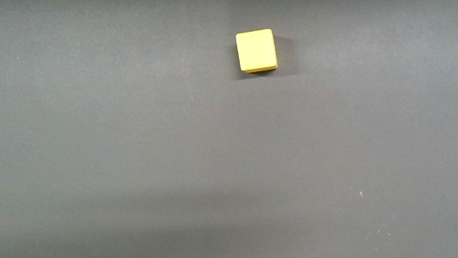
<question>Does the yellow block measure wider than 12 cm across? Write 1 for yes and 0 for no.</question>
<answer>0</answer>
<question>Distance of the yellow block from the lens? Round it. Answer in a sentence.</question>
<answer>Seen from the camera, the yellow block lies at a depth of 45 cm.</answer>
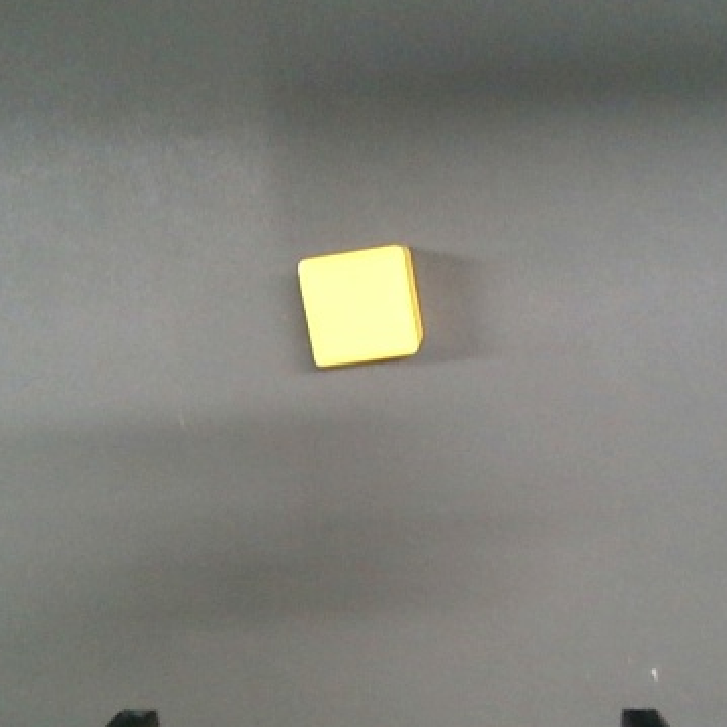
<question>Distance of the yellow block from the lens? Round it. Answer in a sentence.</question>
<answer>Seen from the camera, the yellow block lies at a depth of 36 cm.</answer>
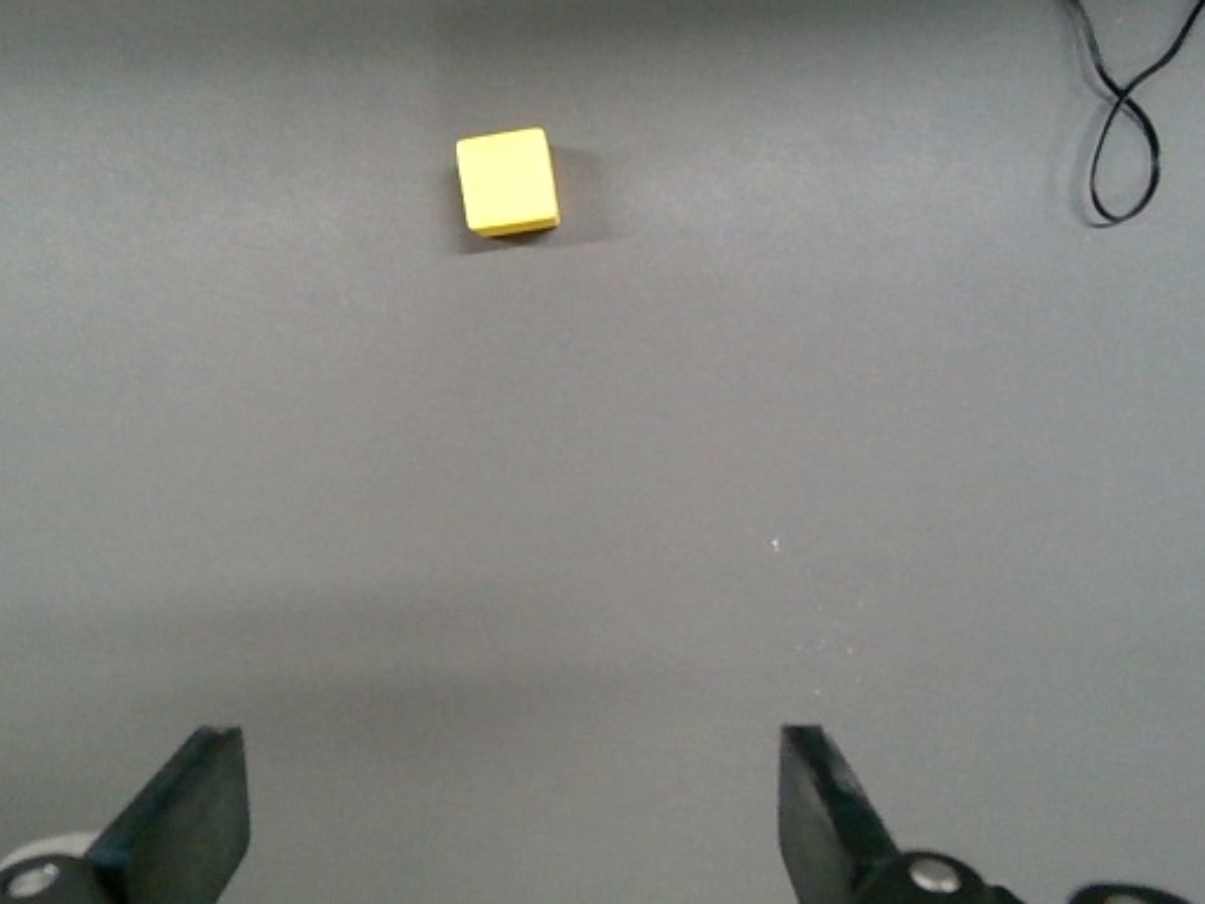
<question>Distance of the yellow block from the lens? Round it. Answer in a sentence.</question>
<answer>Seen from the camera, the yellow block lies at a depth of 50 cm.</answer>
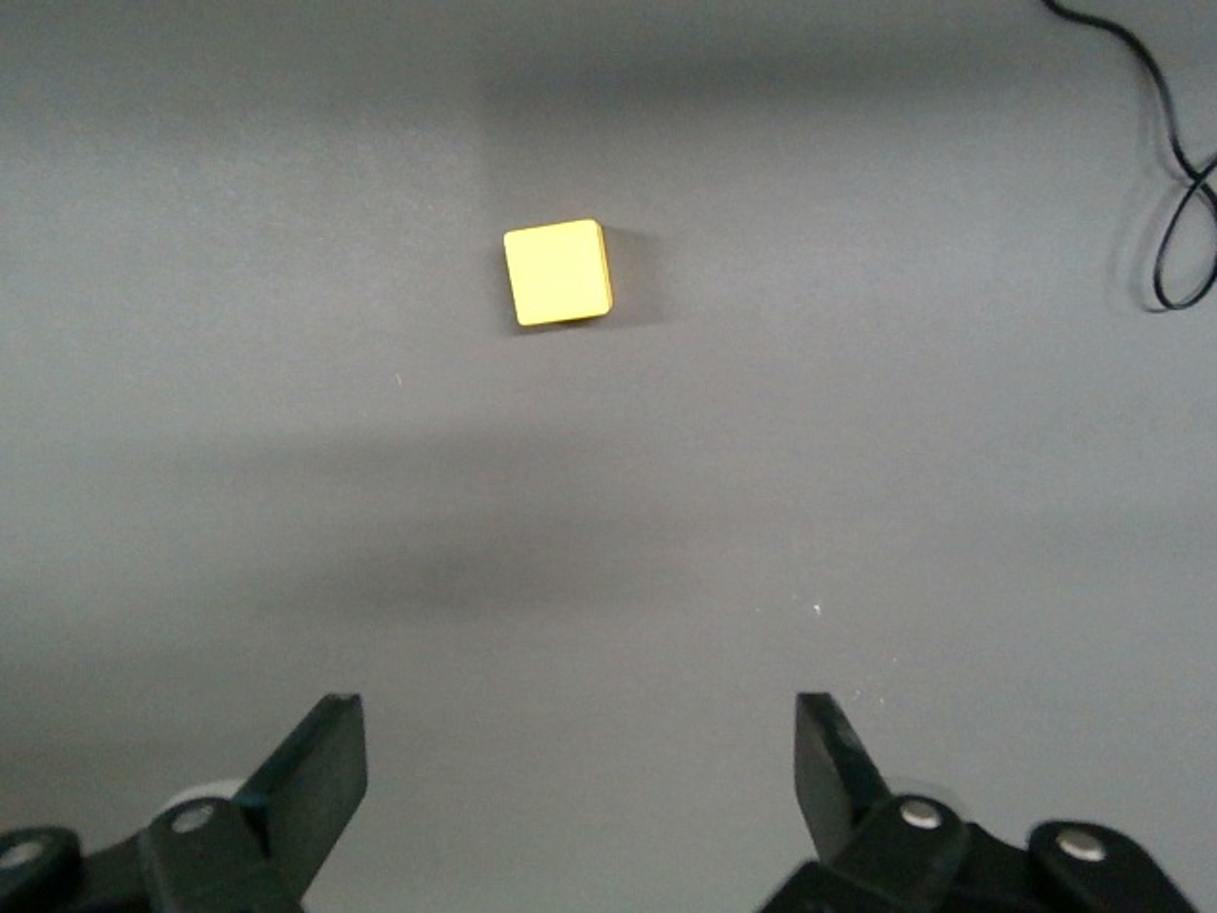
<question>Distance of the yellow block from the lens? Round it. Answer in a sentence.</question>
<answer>Seen from the camera, the yellow block lies at a depth of 39 cm.</answer>
